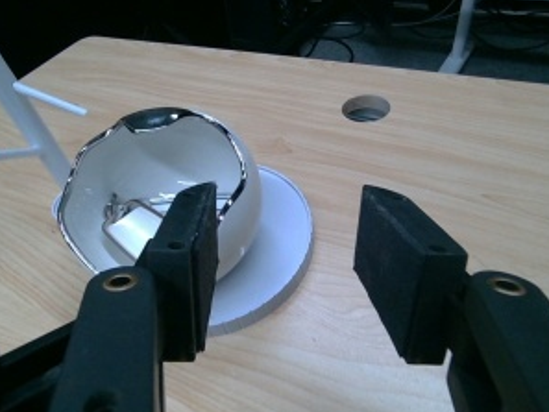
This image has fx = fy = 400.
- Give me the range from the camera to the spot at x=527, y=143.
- 36.0 cm
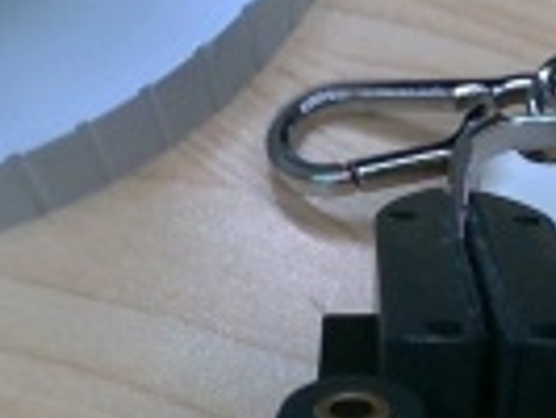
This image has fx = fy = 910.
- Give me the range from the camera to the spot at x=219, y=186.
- 14.1 cm
